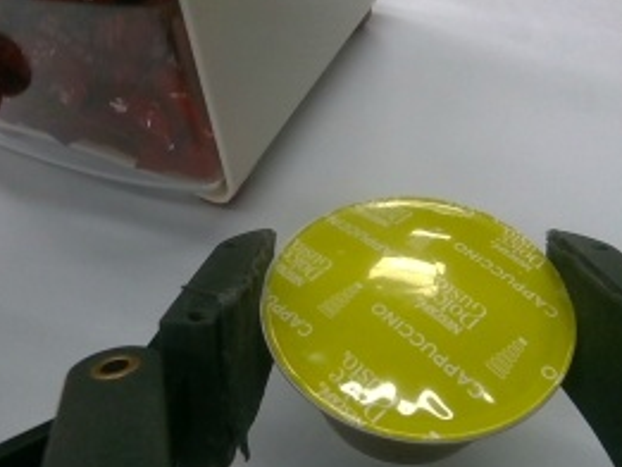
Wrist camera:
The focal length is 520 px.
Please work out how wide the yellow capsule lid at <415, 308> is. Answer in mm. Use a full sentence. Measured across, the yellow capsule lid at <415, 308> comes to 51 mm.
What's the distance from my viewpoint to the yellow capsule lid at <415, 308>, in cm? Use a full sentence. The yellow capsule lid at <415, 308> has a depth from the camera of 8.6 cm.
